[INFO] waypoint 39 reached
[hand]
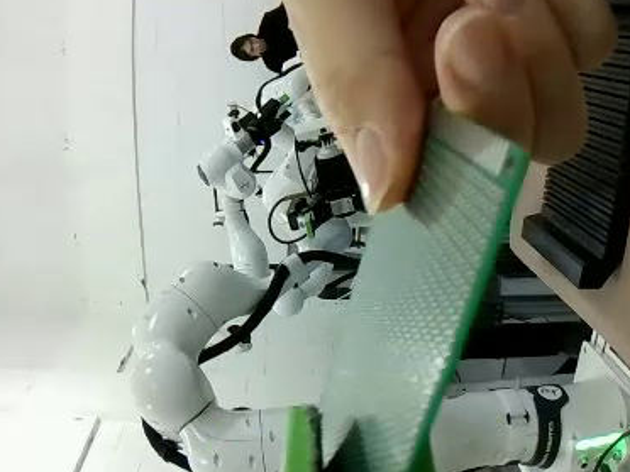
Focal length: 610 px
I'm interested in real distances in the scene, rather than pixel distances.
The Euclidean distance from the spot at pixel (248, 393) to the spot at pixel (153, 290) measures 1.74m.
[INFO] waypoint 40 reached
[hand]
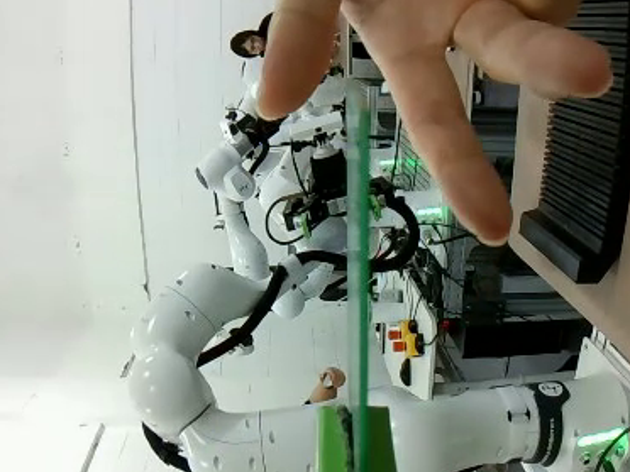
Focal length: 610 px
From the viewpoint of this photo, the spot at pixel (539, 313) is 2.18m away.
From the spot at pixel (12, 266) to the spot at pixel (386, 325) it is 4.22m.
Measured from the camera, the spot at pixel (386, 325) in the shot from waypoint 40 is 2.40m away.
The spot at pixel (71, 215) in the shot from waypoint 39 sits 5.22m from the camera.
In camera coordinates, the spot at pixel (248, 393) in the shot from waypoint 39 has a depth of 4.34m.
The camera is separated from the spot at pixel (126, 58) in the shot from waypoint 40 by 4.84m.
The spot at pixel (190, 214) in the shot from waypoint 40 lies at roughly 5.38m from the camera.
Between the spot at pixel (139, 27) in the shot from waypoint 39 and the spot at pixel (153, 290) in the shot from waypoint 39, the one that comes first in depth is the spot at pixel (139, 27) in the shot from waypoint 39.
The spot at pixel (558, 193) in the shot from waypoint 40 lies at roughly 0.72m from the camera.
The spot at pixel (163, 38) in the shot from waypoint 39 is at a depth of 4.84m.
